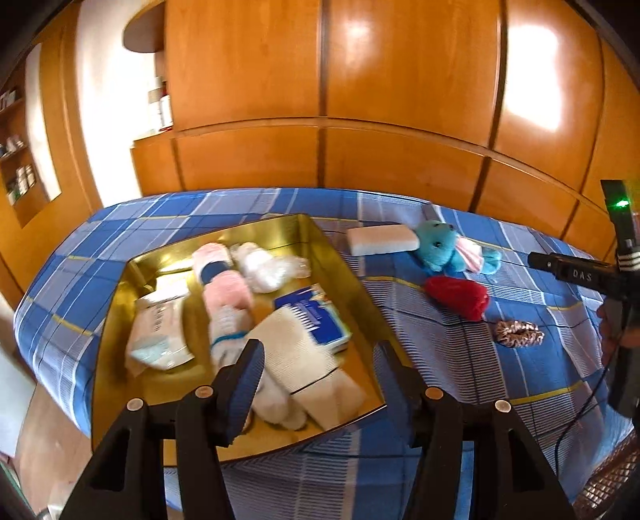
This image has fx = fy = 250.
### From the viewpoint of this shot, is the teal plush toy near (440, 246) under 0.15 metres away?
no

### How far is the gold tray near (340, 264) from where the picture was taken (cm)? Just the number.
26.3

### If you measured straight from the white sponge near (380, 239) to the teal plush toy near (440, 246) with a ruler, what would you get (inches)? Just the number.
3.4

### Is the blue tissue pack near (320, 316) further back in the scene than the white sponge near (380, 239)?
no

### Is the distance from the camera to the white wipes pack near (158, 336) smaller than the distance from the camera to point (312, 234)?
yes

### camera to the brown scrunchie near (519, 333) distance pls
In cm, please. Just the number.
22.9

